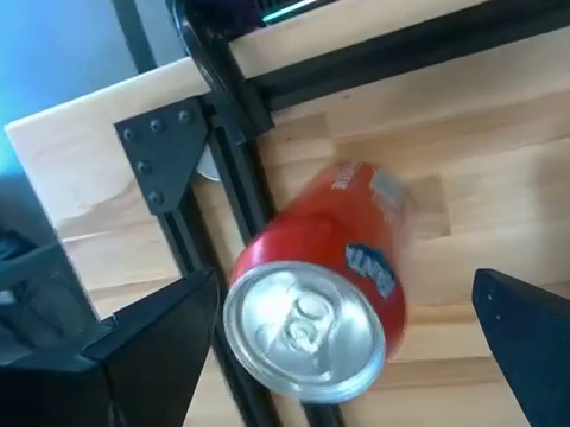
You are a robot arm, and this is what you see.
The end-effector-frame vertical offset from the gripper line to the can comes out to 10 mm down.
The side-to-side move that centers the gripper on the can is 9 mm left.
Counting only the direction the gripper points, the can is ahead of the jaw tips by 7 mm.
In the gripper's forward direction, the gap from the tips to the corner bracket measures 130 mm.
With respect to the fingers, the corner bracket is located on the left.
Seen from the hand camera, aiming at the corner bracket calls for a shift up.
